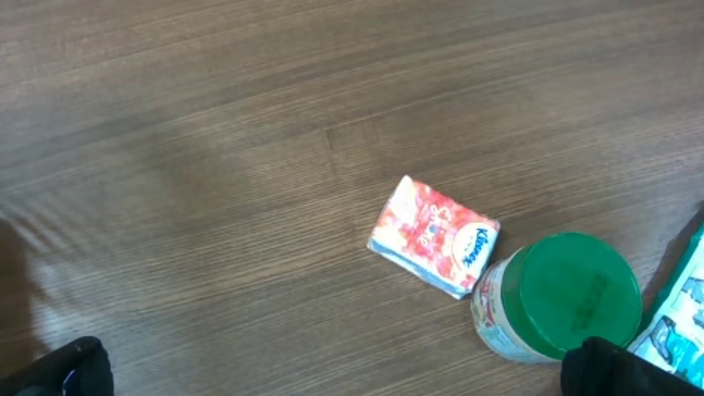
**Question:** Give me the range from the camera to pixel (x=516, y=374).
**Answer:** 31.7 centimetres

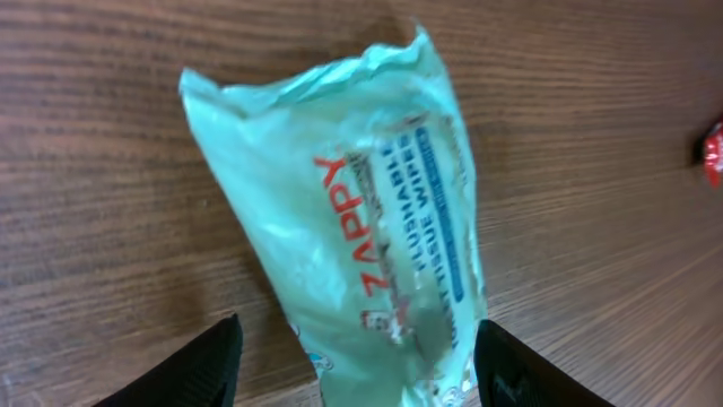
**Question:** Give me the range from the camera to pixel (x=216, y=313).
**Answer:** 10.4 centimetres

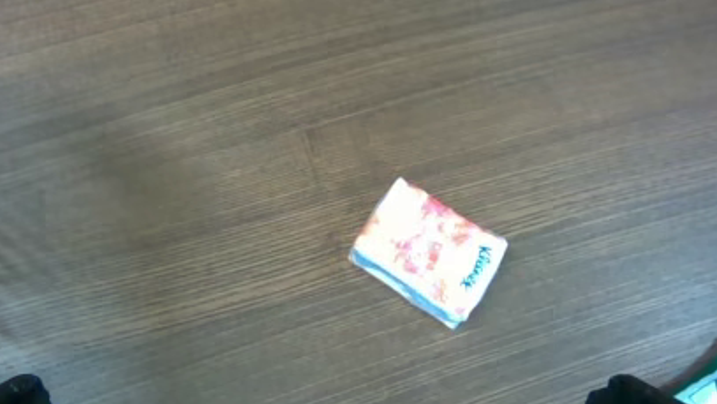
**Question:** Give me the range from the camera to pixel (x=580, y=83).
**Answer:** 40.1 centimetres

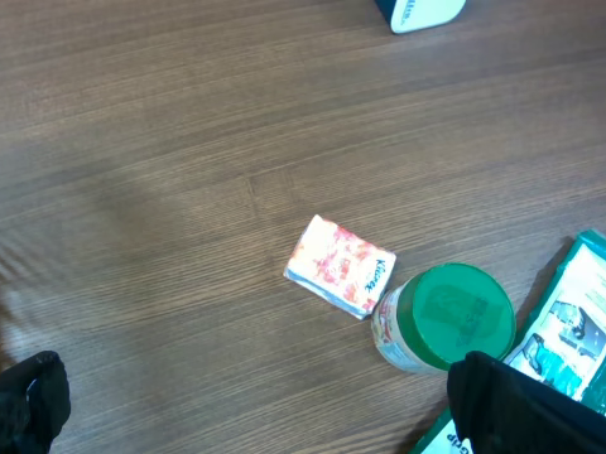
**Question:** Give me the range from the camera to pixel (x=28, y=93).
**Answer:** 36.1 centimetres

